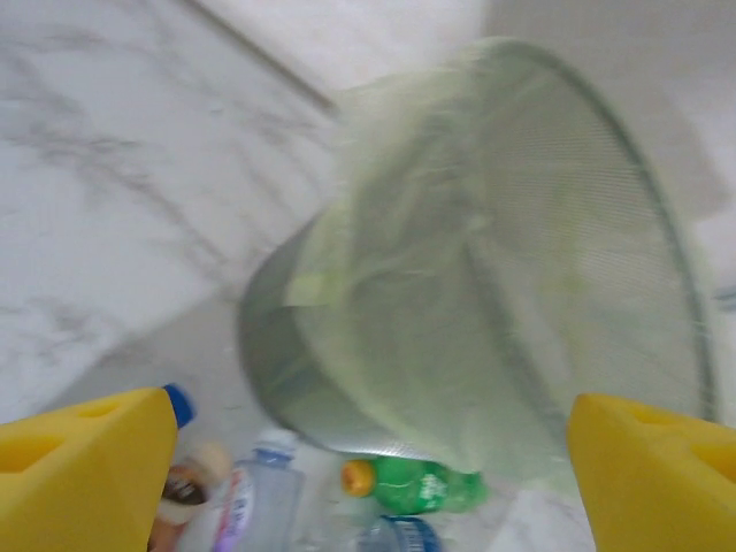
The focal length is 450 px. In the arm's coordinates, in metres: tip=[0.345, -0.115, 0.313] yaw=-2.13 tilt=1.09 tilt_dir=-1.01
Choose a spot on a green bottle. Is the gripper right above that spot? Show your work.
Green bottle: pixel (409, 488)
Spot straight below the gripper: (98, 446)
Error right in the image ~ 0.246 m
Error up in the image ~ -0.026 m
Image right, in the arm's axes = (cos(yaw), sin(yaw)) = (cos(-2.13), sin(-2.13)) = (-0.531, -0.848)
Image up, in the arm's axes = (-sin(yaw), cos(yaw)) = (0.848, -0.531)
Move = error right * image right + error up * image up = 0.246 * (-0.531, -0.848) + (-0.026) * (0.848, -0.531) = (-0.153, -0.195) m
New position = tip + move = (0.345, -0.115) + (-0.153, -0.195) = (0.192, -0.310) m
Distance to move = sqrt((-0.153)**2 + (-0.195)**2) = 0.248 m
Lined up (within 0.02 m)? 0.248 >= 0.02, so no
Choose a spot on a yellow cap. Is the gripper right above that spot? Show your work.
Yellow cap: pixel (359, 474)
Spot straight below the gripper: (98, 446)
Error right in the image ~ 0.196 m
Error up in the image ~ -0.015 m
Image right, in the arm's axes = (cos(yaw), sin(yaw)) = (cos(-2.13), sin(-2.13)) = (-0.531, -0.848)
Image up, in the arm's axes = (-sin(yaw), cos(yaw)) = (0.848, -0.531)
Move = error right * image right + error up * image up = 0.196 * (-0.531, -0.848) + (-0.015) * (0.848, -0.531) = (-0.117, -0.158) m
New position = tip + move = (0.345, -0.115) + (-0.117, -0.158) = (0.228, -0.273) m
Distance to move = sqrt((-0.117)**2 + (-0.158)**2) = 0.197 m
Lined up (within 0.02 m)? 0.197 >= 0.02, so no
